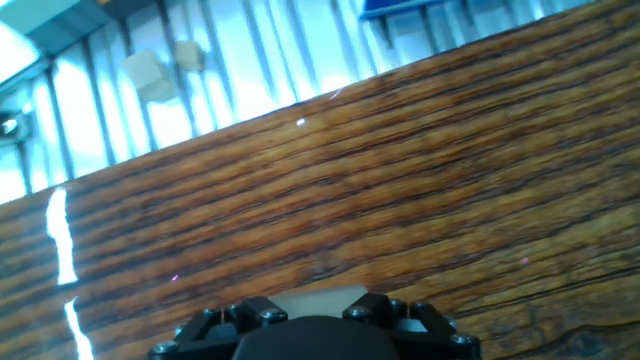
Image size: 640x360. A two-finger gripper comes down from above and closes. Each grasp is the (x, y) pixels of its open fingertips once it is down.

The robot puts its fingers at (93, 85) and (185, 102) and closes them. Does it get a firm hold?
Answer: No

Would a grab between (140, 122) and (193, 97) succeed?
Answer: No

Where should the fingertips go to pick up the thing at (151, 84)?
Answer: [[127, 93], [180, 68]]

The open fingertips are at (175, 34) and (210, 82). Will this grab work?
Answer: Yes

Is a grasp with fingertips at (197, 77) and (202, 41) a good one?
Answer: Yes

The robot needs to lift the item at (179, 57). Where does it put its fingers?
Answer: [[189, 79], [193, 38]]

